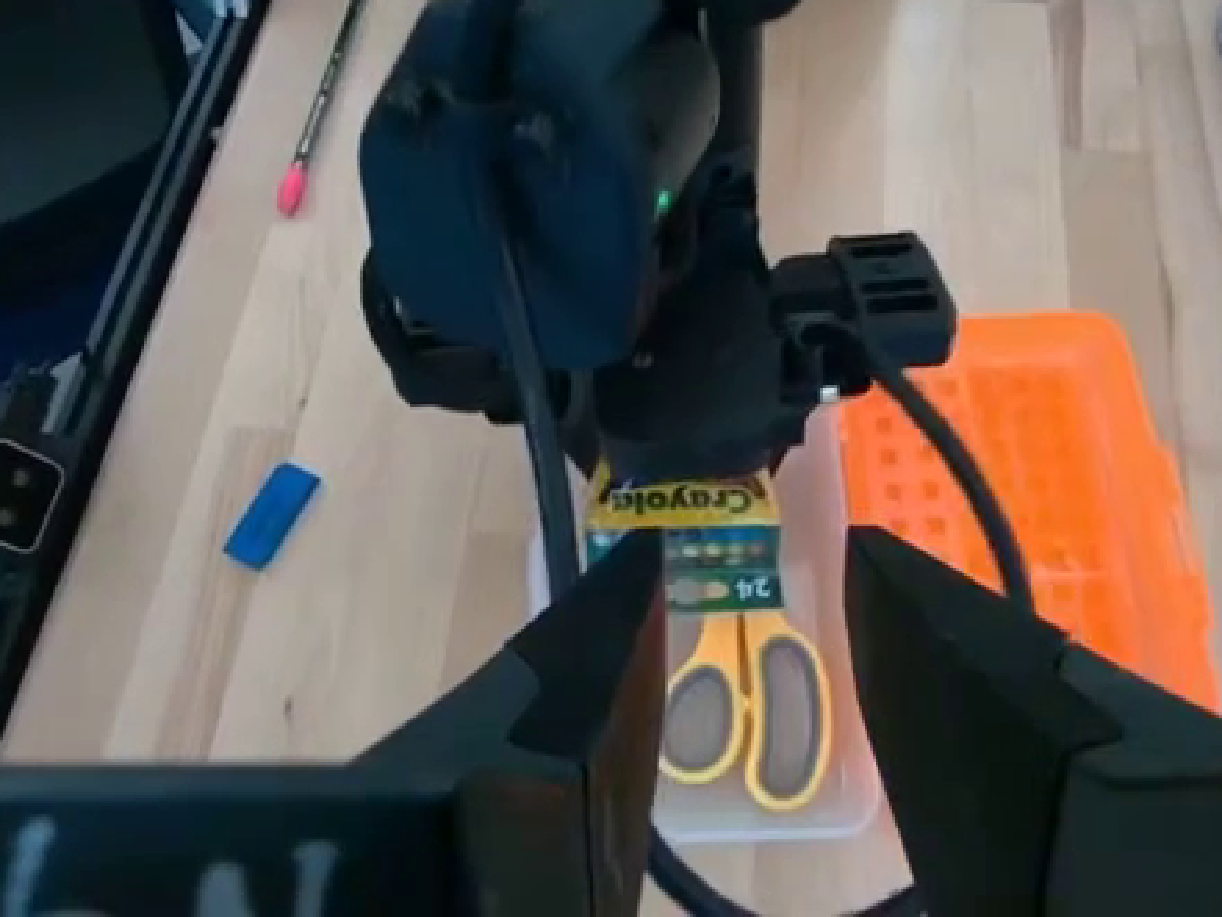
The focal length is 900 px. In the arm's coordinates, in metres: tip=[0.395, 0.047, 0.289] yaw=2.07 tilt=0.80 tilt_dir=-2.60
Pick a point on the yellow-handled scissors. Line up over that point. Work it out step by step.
Yellow-handled scissors: at (746, 680)
Spot straight below the gripper: (731, 757)
Offset right in the picture: about 0.008 m
Offset up in the picture: about 0.031 m
Picture right, in the arm's axes = (cos(yaw), sin(yaw)) = (cos(2.07), sin(2.07)) = (-0.479, 0.878)
Picture up, in the arm's axes = (-sin(yaw), cos(yaw)) = (-0.878, -0.479)
Move = offset right * picture right + offset up * picture up = 0.008 * (-0.479, 0.878) + 0.031 * (-0.878, -0.479) = (-0.031, -0.008) m
Target = tip + move = (0.395, 0.047) + (-0.031, -0.008) = (0.364, 0.039) m
Distance to move = sqrt((-0.031)^2 + (-0.008)^2) = 0.032 m
Lined up to begin with (within 0.02 m)? 0.032 >= 0.02, so no
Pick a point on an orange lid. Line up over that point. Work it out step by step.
Orange lid: at (1037, 392)
Spot straight below the gripper: (731, 757)
Offset right in the picture: about 0.148 m
Offset up in the picture: about 0.161 m
Picture right, in the arm's axes = (cos(yaw), sin(yaw)) = (cos(2.07), sin(2.07)) = (-0.479, 0.878)
Picture up, in the arm's axes = (-sin(yaw), cos(yaw)) = (-0.878, -0.479)
Move = offset right * picture right + offset up * picture up = 0.148 * (-0.479, 0.878) + 0.161 * (-0.878, -0.479) = (-0.212, 0.053) m
Target = tip + move = (0.395, 0.047) + (-0.212, 0.053) = (0.183, 0.100) m
Distance to move = sqrt((-0.212)^2 + 0.053^2) = 0.219 m
Lined up to begin with (within 0.02 m)? 0.219 >= 0.02, so no
